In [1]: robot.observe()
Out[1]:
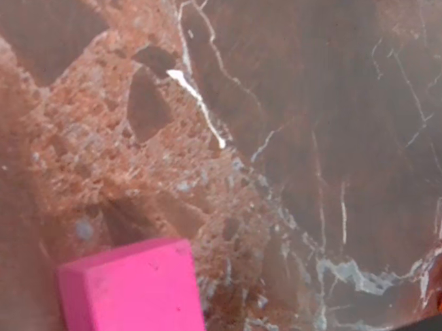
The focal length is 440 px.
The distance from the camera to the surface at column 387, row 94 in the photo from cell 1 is 20.5 cm.
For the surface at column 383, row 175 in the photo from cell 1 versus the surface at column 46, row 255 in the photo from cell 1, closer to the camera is the surface at column 46, row 255 in the photo from cell 1.
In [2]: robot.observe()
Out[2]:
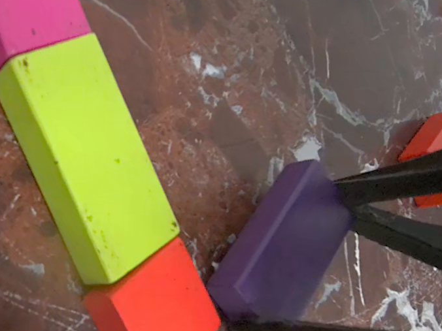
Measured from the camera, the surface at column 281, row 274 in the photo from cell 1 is 14.8 cm away.
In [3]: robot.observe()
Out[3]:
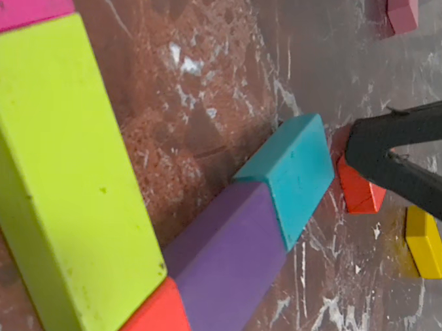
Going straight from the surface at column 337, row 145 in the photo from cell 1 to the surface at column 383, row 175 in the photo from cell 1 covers 2.9 cm.
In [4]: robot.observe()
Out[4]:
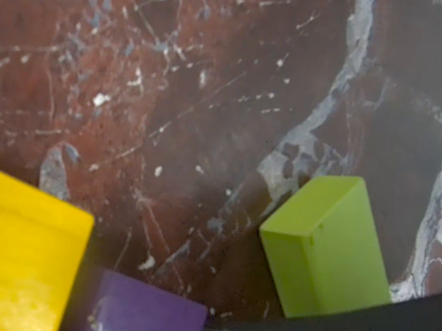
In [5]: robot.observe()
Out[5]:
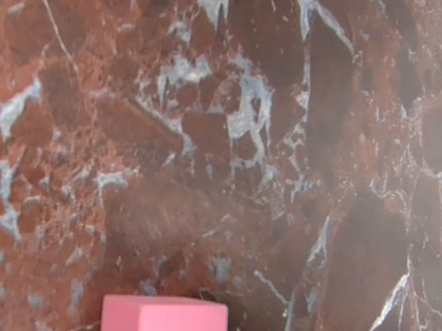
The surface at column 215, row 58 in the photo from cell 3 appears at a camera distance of 16.8 cm.
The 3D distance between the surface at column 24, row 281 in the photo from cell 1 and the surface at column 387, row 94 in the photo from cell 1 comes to 16.3 cm.
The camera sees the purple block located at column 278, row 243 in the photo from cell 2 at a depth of 15.8 cm.
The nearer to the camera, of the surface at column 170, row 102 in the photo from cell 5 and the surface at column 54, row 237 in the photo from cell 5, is the surface at column 54, row 237 in the photo from cell 5.
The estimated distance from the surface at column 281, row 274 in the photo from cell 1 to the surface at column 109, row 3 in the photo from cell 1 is 9.1 cm.
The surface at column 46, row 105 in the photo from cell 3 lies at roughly 7.8 cm from the camera.
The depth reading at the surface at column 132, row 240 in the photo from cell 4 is 10.2 cm.
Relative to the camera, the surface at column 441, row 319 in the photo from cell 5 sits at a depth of 25.0 cm.
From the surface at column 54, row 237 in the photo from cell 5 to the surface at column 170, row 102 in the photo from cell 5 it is 4.9 cm.
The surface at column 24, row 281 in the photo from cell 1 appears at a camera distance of 8.7 cm.
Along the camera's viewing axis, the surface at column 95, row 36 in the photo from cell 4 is 9.4 cm out.
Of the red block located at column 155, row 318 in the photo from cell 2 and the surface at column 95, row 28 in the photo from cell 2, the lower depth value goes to the red block located at column 155, row 318 in the photo from cell 2.
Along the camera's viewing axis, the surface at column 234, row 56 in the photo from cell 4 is 12.6 cm out.
